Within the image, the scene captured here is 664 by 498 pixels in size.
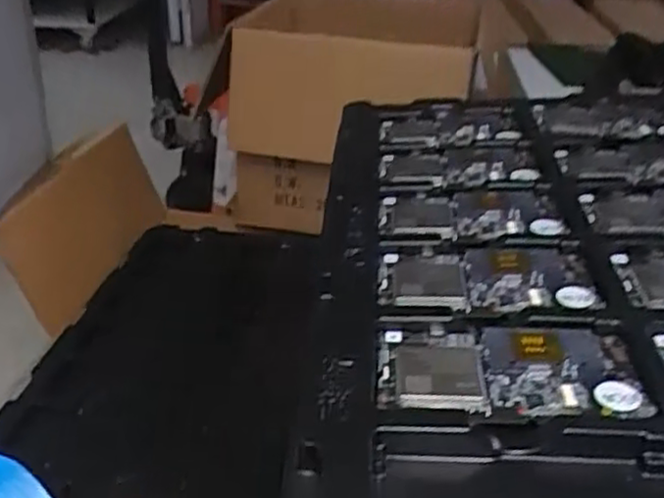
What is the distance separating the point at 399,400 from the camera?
1.103 feet

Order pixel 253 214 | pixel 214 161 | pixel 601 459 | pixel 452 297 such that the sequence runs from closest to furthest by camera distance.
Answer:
pixel 601 459 < pixel 452 297 < pixel 253 214 < pixel 214 161

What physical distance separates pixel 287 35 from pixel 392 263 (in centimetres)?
75.3

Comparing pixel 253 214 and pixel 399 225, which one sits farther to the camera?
pixel 253 214

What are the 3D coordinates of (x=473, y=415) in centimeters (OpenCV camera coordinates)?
(6.5, 7.7, 33.0)

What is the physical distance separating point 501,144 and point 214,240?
66.7cm

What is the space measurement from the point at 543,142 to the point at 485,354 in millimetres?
300

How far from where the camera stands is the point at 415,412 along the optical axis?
0.324m

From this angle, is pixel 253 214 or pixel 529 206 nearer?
pixel 529 206

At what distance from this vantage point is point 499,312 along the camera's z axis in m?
0.404

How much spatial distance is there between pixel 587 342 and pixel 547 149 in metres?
0.270

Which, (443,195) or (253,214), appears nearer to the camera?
(443,195)

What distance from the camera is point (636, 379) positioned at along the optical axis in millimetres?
347

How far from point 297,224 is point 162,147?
1.047 m

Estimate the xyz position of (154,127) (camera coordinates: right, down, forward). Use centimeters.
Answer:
(-52.0, -35.4, 207.5)

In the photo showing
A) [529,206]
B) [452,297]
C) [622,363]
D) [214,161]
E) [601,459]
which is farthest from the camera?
[214,161]

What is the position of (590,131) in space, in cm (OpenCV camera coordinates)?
(22.6, -10.2, 62.0)

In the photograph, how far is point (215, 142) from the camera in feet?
6.673

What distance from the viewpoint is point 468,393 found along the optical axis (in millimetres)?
339

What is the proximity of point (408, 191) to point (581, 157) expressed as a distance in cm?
15.5

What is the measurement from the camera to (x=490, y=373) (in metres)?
0.352

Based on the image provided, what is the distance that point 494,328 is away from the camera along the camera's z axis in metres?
0.385

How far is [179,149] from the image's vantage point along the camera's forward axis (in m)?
2.052
